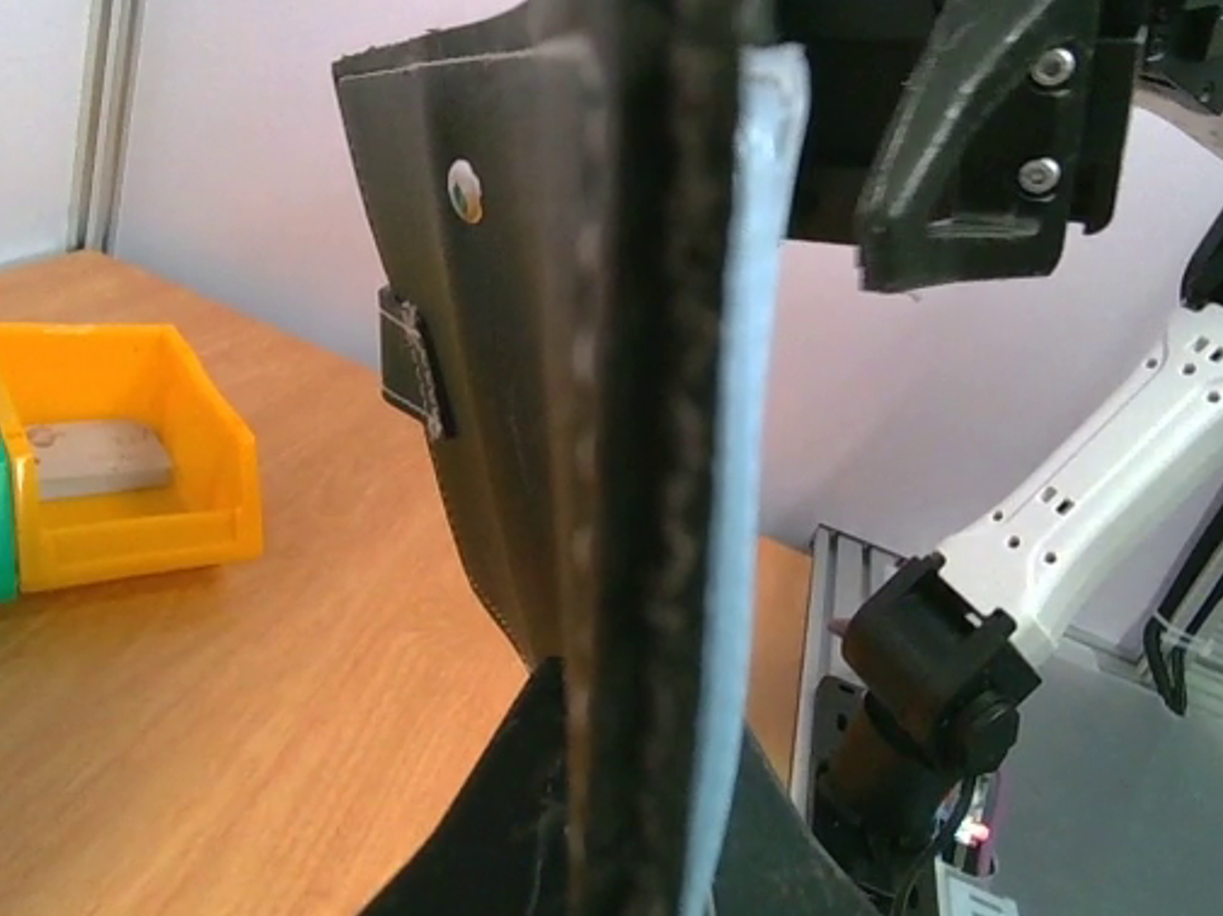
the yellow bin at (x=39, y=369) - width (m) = 0.117
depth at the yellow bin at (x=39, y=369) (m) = 0.569
